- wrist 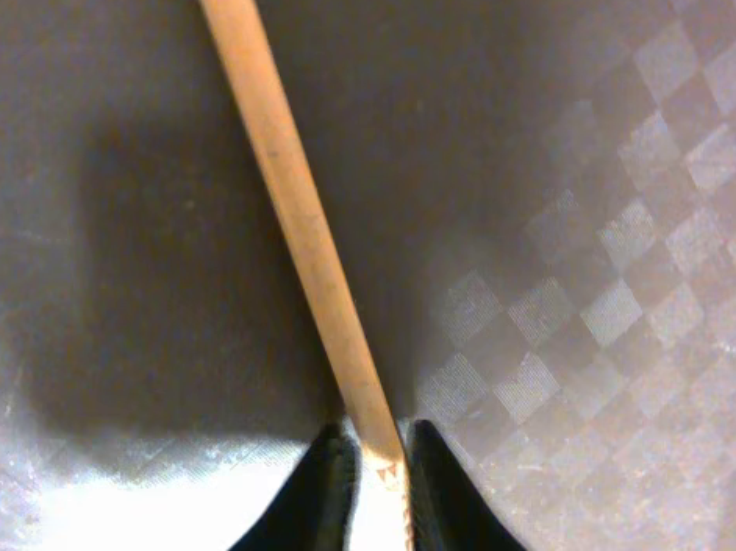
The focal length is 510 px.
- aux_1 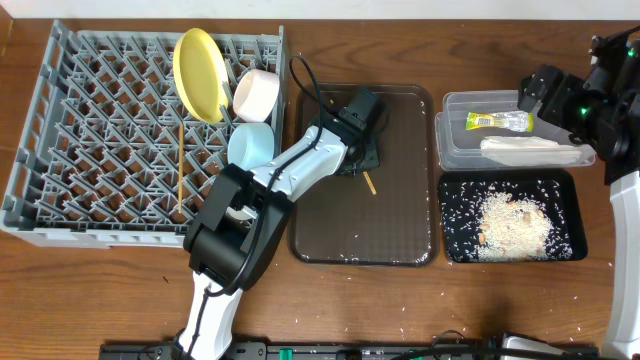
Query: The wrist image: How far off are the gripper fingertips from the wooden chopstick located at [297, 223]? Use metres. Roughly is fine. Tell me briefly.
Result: Measured at the fingertips, my distance to the wooden chopstick located at [297, 223] is 0.04 metres.
